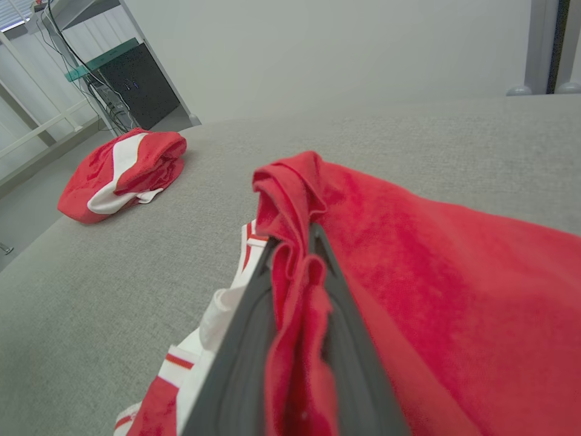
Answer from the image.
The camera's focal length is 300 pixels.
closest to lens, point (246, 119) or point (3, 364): point (3, 364)
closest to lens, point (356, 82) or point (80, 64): point (356, 82)
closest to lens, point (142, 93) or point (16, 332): point (16, 332)
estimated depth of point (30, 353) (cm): 25.3
